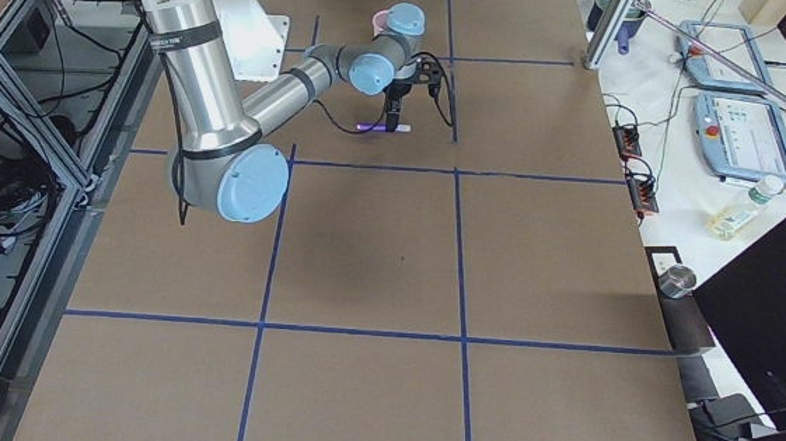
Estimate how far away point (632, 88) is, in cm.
154.6
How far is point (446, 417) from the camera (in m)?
0.93
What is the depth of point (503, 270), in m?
1.09
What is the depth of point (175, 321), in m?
1.03
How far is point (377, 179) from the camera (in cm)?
122.6
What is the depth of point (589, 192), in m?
1.21
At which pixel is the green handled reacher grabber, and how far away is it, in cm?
(739, 67), 144.6 cm
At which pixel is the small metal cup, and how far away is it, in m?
(677, 282), 1.089 m
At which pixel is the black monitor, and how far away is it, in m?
(754, 310), 0.860 m
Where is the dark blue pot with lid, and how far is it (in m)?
(632, 27), 1.648 m
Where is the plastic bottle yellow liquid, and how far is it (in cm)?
(727, 220), 120.7 cm
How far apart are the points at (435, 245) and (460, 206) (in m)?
0.12
